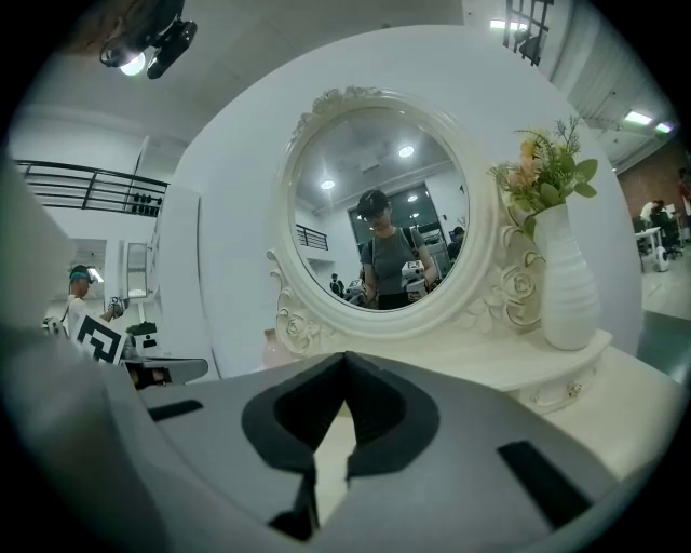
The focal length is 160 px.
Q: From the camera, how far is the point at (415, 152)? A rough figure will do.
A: 31 cm
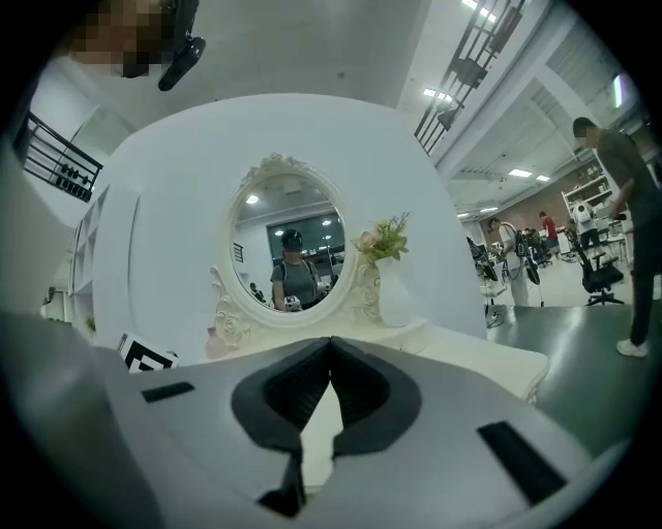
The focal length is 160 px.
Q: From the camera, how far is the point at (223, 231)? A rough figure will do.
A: 54 cm
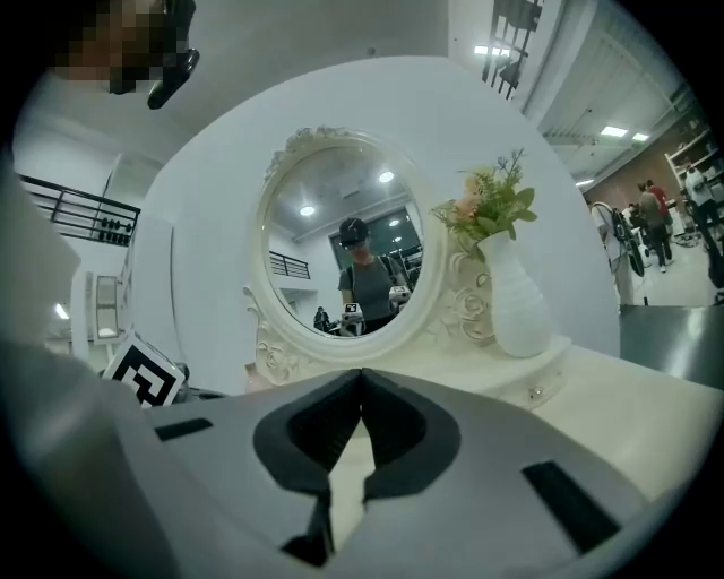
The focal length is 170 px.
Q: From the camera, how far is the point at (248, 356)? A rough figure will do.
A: 50 cm
